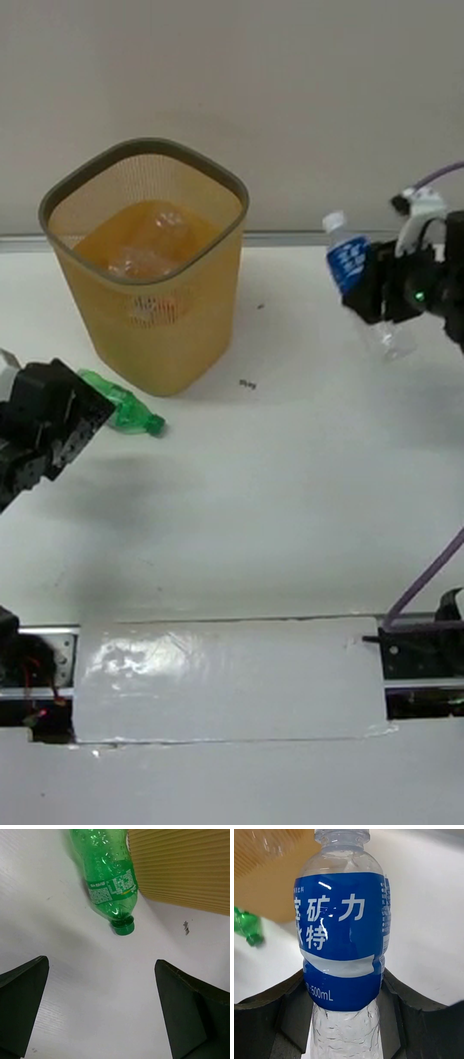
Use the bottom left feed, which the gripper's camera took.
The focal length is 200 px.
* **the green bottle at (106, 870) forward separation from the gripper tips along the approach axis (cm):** 11.0
